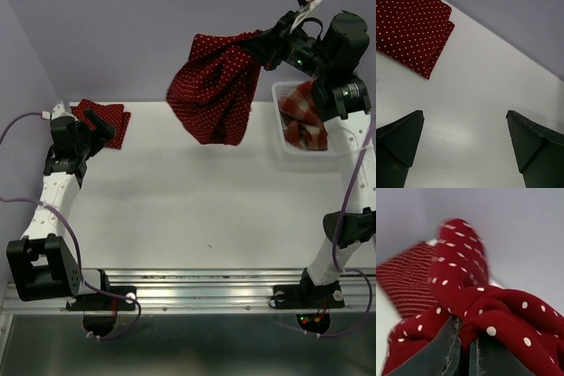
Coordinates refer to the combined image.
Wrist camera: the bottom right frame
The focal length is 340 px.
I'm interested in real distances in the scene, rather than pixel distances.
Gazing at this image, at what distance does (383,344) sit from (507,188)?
434mm

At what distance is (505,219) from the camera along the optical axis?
0.681m

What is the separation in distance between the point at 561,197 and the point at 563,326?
0.448m

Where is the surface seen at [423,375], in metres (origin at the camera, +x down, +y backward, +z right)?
(0.021, -0.078, -0.011)

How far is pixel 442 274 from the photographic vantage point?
0.150 meters

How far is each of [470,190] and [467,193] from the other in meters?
0.014

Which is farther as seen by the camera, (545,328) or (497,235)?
(497,235)

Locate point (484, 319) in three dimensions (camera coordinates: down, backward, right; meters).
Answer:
(0.012, -0.110, 0.005)

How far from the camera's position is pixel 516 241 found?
0.691m

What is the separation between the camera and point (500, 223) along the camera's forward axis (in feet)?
2.300

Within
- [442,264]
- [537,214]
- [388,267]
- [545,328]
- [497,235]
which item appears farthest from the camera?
[388,267]

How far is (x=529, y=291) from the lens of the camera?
75.2 centimetres

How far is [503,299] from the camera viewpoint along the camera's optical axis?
0.412ft

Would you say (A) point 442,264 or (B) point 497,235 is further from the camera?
(B) point 497,235

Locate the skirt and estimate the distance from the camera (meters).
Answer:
[497, 313], 0.113 meters

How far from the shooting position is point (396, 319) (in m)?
0.809

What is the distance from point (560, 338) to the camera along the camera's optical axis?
129 mm

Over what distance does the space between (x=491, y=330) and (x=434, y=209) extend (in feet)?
2.727
